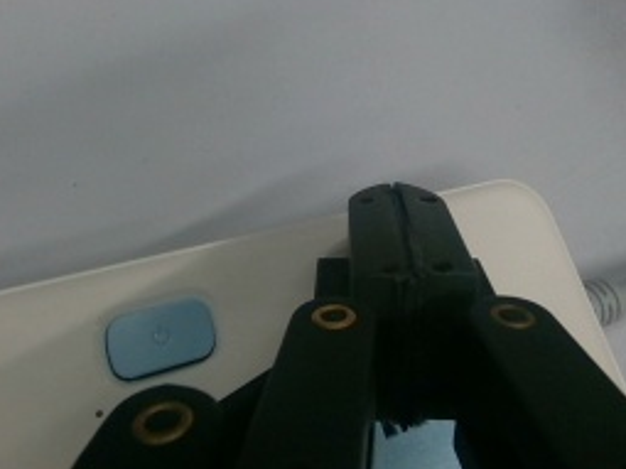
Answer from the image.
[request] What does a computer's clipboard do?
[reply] It temporarily holds copied or cut data so that it can be pasted somewhere else.
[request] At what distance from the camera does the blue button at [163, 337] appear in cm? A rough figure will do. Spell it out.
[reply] Ten centimetres
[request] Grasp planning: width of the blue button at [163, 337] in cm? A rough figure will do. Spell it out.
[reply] One centimetre
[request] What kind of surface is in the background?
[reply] A plain pale grey surface
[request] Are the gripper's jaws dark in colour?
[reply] Yes, they are.
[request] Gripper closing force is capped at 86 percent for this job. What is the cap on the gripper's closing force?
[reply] 86 percent
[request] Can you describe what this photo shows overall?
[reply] A dark gripper with brass-coloured rings at its joints reaches over a cream-coloured object with rounded corners. A blue button with a power symbol is on the object, and another blue patch is partly hidden behind the gripper. Part of a ridged, pale tube or cable shows at the right edge.
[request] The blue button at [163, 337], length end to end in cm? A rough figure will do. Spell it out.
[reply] Two centimetres
